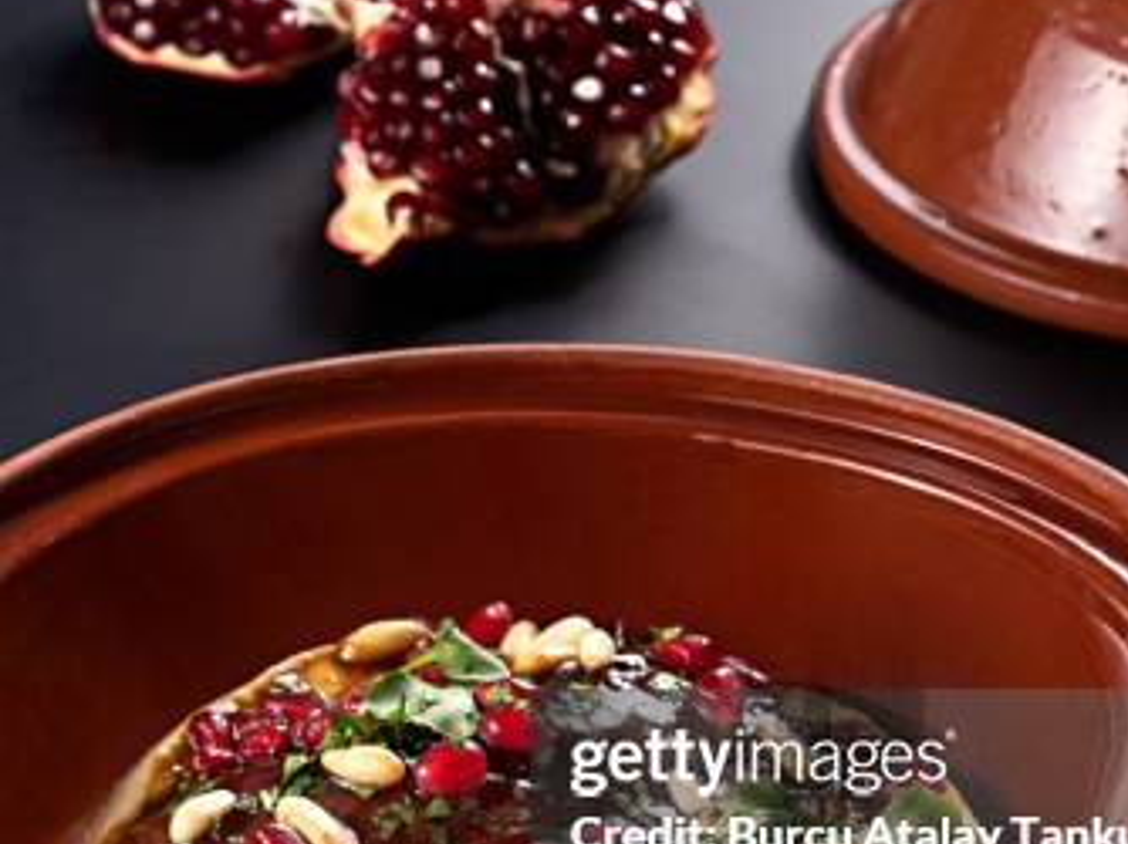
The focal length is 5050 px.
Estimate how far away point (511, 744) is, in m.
0.718
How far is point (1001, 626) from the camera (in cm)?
75.7
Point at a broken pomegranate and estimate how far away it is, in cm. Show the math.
Position in the image: (518, 102)
Endpoints: (339, 183), (704, 21)
Size in pixels = √((704 − 339)² + (183 − 21)²) = 399 px
Real size ≈ 7.5 cm
Depth = focal length × real size ÷ size in pixels = 5050 × 7.5 ÷ 399 = 94.9 cm
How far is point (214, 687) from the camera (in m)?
0.780
